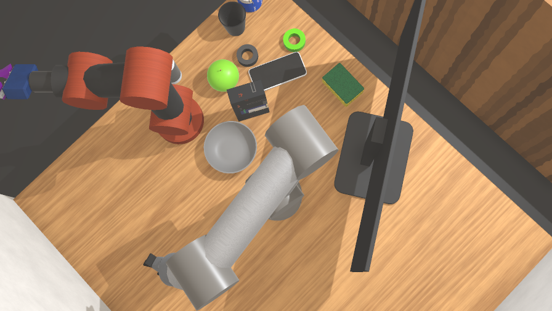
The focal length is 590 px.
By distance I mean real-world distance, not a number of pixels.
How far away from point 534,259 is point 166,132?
0.965m

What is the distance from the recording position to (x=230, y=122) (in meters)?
1.528

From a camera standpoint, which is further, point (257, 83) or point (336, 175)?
point (336, 175)

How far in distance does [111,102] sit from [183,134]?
86.4cm

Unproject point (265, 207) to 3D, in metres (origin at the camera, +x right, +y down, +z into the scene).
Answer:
(-0.019, 0.096, 1.087)

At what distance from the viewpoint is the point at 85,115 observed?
2.238 metres

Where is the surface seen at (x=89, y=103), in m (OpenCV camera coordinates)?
(-0.419, -0.116, 1.328)

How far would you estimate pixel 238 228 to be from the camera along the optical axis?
108.1 cm

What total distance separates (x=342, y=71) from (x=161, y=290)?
72.6cm

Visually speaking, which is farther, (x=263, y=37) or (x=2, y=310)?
(x=263, y=37)

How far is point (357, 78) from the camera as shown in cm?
156.9

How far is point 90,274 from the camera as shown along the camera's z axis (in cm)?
150.5

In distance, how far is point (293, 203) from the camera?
1.393 m

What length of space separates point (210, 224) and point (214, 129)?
0.245 m

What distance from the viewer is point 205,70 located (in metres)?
1.596

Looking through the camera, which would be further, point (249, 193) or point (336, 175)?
point (336, 175)

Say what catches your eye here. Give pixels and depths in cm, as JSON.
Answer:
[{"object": "monitor", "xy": [379, 148], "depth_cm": 129.2}, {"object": "bowl", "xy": [230, 147], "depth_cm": 154.7}, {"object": "phone", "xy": [279, 71], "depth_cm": 157.6}]

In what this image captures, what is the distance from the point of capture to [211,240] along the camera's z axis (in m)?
1.090
